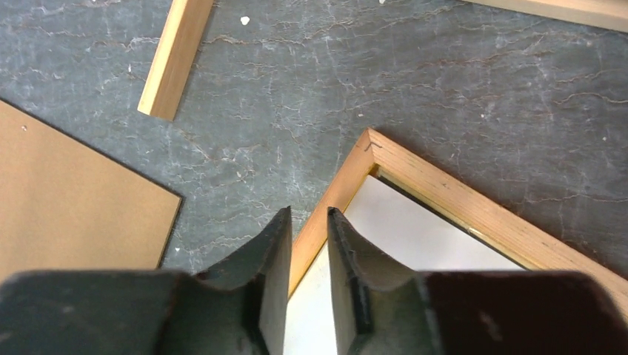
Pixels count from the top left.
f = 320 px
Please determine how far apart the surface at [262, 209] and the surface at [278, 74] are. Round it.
9 cm

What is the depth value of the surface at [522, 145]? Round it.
17 cm

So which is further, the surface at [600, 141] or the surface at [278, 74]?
the surface at [278, 74]

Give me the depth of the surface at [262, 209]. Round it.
22 cm

